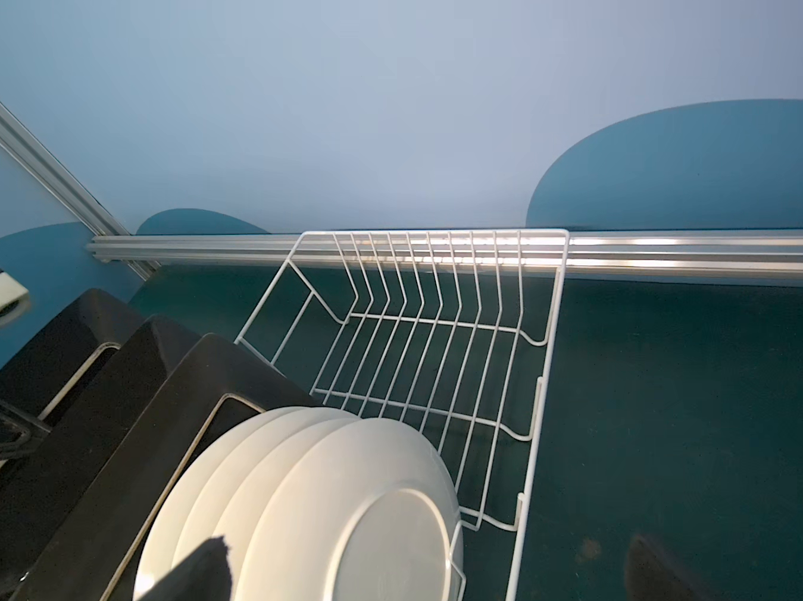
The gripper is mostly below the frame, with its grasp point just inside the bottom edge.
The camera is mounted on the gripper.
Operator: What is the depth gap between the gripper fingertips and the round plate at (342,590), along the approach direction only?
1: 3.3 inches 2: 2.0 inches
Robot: 1
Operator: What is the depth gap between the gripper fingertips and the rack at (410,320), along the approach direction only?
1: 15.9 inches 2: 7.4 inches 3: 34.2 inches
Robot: 1
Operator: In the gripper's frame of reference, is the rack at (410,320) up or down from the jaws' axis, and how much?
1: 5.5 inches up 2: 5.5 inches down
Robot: 2
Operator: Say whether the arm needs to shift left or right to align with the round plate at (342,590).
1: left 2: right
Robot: 1
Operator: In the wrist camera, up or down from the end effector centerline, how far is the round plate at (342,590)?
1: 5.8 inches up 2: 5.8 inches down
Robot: 2
